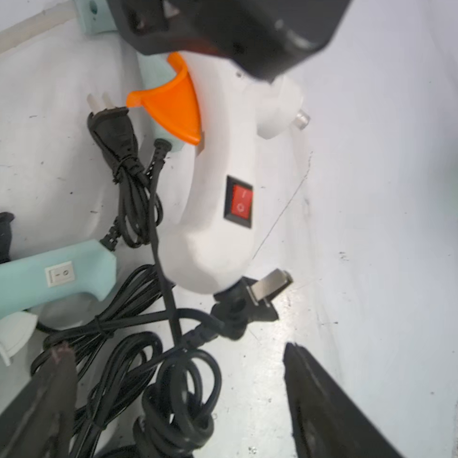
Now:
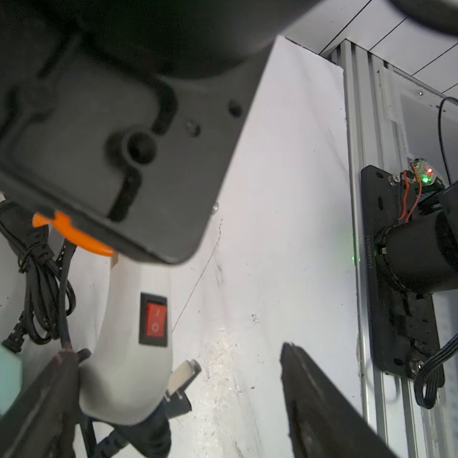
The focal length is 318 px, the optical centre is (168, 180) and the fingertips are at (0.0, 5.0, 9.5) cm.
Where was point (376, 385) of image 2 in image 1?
out of view
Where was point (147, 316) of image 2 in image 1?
[232, 196]
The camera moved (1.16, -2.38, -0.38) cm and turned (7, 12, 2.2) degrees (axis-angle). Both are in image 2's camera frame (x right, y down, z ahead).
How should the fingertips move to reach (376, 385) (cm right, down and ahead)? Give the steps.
Same point in image 1: out of view, so can't triangulate
Depth ≈ 26.8 cm
Right of the camera ≈ 17.5 cm
Down from the camera ≈ 16.3 cm
Offset = (right, down, depth) − fingertips = (17.5, 16.3, 26.8) − (0.0, 5.0, 9.5) = (17.5, 11.3, 17.3) cm
Between the fingers? no
